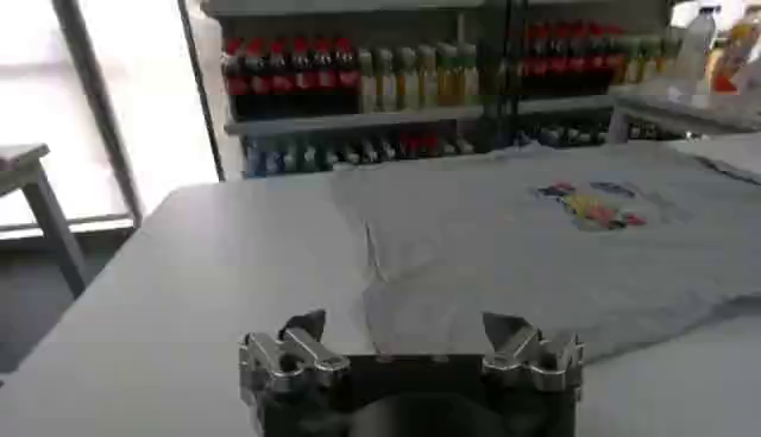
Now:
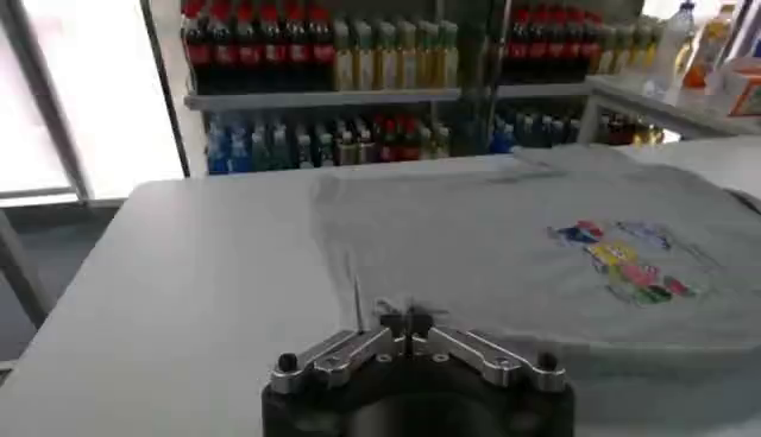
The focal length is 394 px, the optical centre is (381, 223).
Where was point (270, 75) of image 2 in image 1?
[301, 101]
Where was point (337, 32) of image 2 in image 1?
[361, 59]
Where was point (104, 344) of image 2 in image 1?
[135, 305]
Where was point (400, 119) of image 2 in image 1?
[424, 137]
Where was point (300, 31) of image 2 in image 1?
[327, 60]
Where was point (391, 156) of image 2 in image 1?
hidden
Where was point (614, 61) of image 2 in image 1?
[640, 71]
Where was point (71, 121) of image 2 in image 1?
[129, 154]
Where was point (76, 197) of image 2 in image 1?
[132, 222]
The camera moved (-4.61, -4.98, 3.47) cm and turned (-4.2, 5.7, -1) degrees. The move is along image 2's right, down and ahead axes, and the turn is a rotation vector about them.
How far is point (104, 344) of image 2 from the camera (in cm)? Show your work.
Same point in image 1: (135, 305)
Lens distortion: small
With the camera's turn undone = (135, 305) rotated by (4.2, -5.7, 1) degrees = (79, 275)
Parallax in y = 275 - 344 = -69 px
Pixels from centre = 275 - 223 = 52 px
Depth = (focal length * move down - pixels from centre * move ahead) / parallax = (394 * (-4.98) - 52 * 3.47) / (-69) = (-1962.12 - 180.44) / (-69) = -2142.56 / (-69) = 31.1 cm
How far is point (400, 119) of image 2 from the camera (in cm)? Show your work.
Same point in image 1: (424, 137)
Lens distortion: small
With the camera's turn undone = (424, 137) rotated by (4.2, -5.7, 1) degrees = (387, 107)
Parallax in x = 387 - 400 = -13 px
Pixels from centre = 387 - 381 = 6 px
Depth = (focal length * move right - pixels from centre * move ahead) / parallax = (394 * (-4.61) - 6 * 3.47) / (-13) = (-1816.34 - 20.82) / (-13) = -1837.16 / (-13) = 141.3 cm
